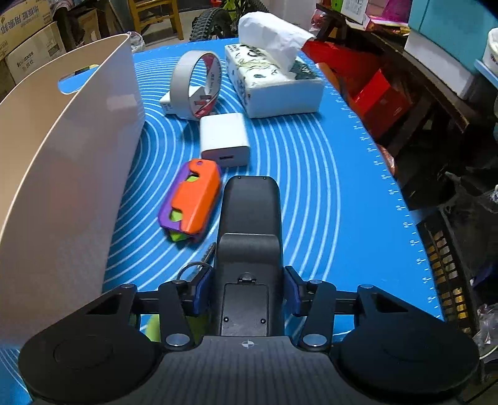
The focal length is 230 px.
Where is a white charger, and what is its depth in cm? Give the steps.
Location: (224, 140)
Edges: (200, 143), (248, 138)
Size in pixels = √((248 − 200)² + (143 − 138)²) = 48 px
Real size ≈ 4.4 cm
Distance = focal length × real size ÷ size in pixels = 230 × 4.4 ÷ 48 = 21.1 cm
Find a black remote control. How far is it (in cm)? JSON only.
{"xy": [249, 231], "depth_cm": 13.5}
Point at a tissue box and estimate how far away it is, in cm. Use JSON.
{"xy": [274, 81], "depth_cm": 21.5}
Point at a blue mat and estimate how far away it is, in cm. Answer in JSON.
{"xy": [327, 193], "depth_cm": 21.2}
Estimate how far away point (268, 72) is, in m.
0.219
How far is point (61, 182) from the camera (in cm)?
10.2
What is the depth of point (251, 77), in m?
0.218
